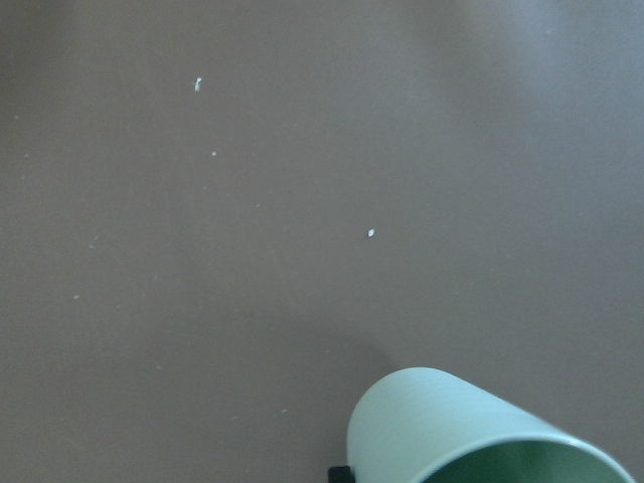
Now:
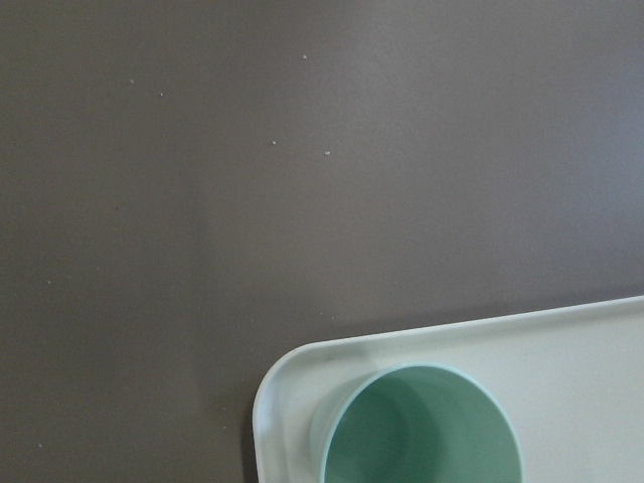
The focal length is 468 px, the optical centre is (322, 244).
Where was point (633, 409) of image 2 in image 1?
out of view
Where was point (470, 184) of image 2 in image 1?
out of view
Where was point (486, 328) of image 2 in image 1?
out of view
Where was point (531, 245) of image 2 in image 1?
out of view
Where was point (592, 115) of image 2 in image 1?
out of view
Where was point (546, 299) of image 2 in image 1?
out of view
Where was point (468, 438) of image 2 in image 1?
out of view
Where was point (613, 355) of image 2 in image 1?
out of view
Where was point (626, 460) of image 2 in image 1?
out of view
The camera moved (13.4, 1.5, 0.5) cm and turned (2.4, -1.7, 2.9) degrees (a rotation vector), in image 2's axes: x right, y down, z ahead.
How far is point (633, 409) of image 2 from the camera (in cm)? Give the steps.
In image 1: out of view, so can't triangulate
Estimated depth: about 27.6 cm
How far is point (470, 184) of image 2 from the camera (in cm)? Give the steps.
In image 1: out of view, so can't triangulate
Estimated depth: about 28.9 cm
